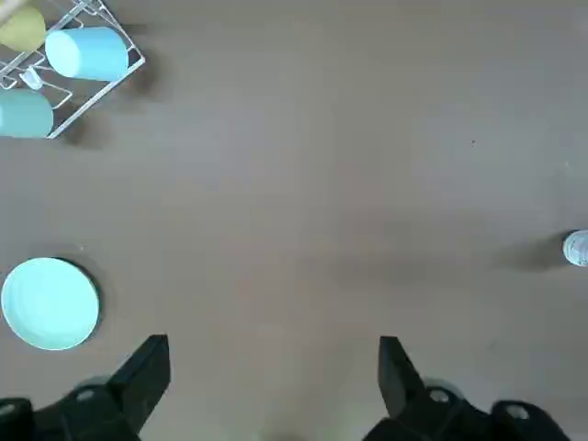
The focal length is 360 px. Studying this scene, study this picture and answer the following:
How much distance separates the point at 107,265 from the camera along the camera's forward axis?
2.244ft

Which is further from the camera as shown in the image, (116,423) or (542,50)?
(542,50)

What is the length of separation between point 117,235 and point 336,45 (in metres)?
0.532

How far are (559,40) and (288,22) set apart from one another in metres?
0.466

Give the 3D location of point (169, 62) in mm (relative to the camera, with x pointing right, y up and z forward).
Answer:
(-223, 290, 627)

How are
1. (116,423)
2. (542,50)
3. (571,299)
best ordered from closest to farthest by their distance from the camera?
(116,423) < (542,50) < (571,299)

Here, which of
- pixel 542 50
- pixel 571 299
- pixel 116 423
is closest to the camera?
pixel 116 423

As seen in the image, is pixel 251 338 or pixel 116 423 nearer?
pixel 116 423

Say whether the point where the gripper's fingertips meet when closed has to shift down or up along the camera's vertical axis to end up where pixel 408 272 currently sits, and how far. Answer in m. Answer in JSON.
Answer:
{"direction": "down", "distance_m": 0.038}

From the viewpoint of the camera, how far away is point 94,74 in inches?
20.45

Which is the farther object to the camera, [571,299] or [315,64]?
[571,299]

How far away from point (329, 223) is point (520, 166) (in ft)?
1.185

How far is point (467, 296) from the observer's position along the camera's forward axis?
679 mm

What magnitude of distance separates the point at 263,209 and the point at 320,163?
13.4 centimetres

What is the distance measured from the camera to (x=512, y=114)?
0.628m

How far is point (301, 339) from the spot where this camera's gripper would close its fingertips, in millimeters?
569

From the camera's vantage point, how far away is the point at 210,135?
644mm

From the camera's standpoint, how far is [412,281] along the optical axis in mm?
677

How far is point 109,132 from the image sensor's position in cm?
64.7

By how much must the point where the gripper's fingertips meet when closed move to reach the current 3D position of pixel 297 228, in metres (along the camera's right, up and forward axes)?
(0.011, 0.046, 0.510)

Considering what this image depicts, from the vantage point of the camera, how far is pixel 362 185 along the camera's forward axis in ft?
2.137

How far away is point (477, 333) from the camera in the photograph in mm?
689

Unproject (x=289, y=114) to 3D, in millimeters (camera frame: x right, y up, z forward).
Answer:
(-10, 199, 636)

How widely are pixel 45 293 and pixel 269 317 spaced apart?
439mm

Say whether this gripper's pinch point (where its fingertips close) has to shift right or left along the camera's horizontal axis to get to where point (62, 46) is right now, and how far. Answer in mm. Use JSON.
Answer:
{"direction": "left", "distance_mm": 313}

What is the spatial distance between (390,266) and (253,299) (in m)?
0.269

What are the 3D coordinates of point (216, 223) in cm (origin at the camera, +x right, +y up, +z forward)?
(-14.8, 0.4, 66.8)
